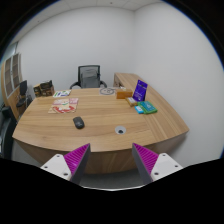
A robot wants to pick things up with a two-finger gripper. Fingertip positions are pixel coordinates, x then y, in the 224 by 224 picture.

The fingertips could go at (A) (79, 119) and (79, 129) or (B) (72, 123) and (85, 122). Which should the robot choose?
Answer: B

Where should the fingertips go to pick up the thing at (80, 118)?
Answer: [[73, 124], [84, 120]]

